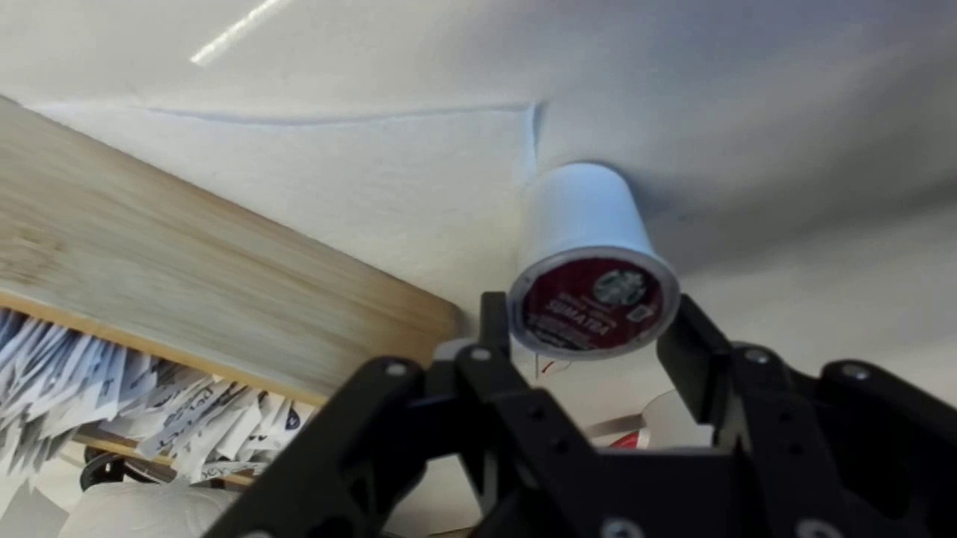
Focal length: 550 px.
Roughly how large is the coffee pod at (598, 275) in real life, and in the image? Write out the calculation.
True size: about 5.9 cm
Opposite edges: (580, 359), (621, 175)
Size in the image = sqrt((621 - 580)^2 + (359 - 175)^2) = 189 px
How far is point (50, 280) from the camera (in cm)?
14.7
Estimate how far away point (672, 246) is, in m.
0.206
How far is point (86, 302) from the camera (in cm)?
14.9
